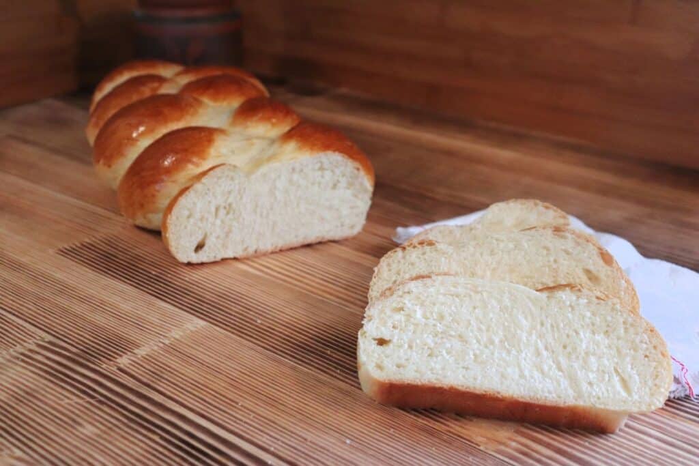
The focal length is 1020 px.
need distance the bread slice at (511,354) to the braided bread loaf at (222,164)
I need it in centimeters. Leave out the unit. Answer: 17.3
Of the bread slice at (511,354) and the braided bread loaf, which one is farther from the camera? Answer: braided bread loaf
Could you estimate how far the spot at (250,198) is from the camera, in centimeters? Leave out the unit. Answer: 49.5
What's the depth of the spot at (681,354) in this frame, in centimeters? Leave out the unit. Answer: 42.2
